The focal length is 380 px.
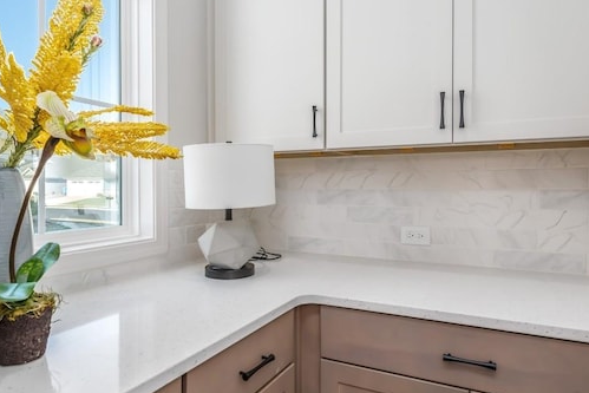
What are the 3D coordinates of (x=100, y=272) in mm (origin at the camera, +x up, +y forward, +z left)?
(-260, 1328, 665)

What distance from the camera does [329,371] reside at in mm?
1182

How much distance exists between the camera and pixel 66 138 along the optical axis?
0.68m

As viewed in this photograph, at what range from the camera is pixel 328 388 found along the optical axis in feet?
3.89

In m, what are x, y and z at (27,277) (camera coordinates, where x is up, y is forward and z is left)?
(-0.16, 0.74, 0.51)

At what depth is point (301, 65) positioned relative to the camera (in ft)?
5.16

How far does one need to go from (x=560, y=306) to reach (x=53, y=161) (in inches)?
64.4

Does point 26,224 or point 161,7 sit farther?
point 161,7

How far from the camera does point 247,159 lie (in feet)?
4.36

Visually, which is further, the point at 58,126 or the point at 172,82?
the point at 172,82

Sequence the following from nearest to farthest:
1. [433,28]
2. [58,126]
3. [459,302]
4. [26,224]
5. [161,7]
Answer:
1. [58,126]
2. [26,224]
3. [459,302]
4. [433,28]
5. [161,7]

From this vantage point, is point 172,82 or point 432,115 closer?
point 432,115

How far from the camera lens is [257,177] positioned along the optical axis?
4.46ft

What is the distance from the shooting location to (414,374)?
3.52ft

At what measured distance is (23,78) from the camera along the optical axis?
28.2 inches

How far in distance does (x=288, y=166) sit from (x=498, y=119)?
39.2 inches

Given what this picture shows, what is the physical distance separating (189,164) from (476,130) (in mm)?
990

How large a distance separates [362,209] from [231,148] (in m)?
0.76

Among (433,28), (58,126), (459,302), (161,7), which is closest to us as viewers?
(58,126)

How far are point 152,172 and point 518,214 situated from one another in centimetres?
147

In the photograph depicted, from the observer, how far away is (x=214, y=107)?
1829 millimetres

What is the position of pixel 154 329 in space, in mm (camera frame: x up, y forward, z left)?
(-313, 905, 329)

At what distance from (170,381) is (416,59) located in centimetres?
125
